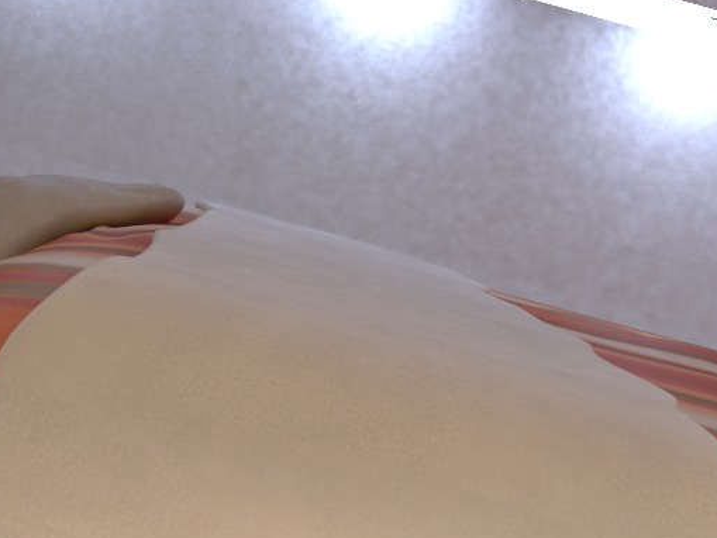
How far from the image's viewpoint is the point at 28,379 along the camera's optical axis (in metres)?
0.72

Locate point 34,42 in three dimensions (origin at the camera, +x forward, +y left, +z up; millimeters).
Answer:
(3675, 970, 677)

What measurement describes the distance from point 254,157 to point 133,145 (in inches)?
14.4

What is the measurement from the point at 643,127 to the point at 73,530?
3353 mm

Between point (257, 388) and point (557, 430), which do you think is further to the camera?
point (557, 430)

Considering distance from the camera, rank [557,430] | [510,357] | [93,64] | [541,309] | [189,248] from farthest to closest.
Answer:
[93,64] → [541,309] → [189,248] → [510,357] → [557,430]

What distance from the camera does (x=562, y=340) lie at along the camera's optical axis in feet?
4.28

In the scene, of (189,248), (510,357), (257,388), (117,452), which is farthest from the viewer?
(189,248)

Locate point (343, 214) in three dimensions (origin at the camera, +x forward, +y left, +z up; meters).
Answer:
(3.78, 0.05, 0.16)

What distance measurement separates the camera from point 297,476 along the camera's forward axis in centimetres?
72

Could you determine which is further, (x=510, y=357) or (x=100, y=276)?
(x=510, y=357)

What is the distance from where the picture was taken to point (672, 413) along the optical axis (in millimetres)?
913

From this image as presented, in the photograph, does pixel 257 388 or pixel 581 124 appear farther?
pixel 581 124

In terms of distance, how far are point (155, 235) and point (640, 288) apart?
286 cm

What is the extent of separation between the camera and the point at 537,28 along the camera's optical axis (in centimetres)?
377

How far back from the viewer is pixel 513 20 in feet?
12.4

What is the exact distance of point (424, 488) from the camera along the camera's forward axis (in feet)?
2.42

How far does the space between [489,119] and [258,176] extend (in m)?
0.72

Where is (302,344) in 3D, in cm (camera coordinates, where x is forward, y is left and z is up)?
(81, 4, -5)

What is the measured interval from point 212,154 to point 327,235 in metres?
1.56

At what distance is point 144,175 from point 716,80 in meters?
1.74

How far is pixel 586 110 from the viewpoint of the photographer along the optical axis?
3.80 meters

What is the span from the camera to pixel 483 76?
377 centimetres
